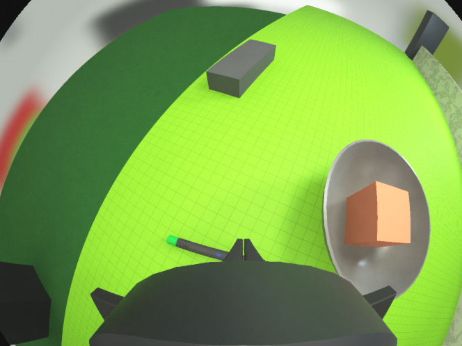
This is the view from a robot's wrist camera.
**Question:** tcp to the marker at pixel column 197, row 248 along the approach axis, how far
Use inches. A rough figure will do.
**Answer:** About 2 inches

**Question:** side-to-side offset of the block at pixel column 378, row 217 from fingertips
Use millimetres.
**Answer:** Right 130 millimetres

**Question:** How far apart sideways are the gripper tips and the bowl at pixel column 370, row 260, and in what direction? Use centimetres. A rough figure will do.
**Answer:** Right 17 centimetres

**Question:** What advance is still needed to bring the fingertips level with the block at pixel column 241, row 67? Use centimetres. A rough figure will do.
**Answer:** About 15 centimetres

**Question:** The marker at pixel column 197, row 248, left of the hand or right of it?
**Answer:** Left

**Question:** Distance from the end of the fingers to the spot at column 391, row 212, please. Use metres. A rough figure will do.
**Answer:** About 0.15 metres

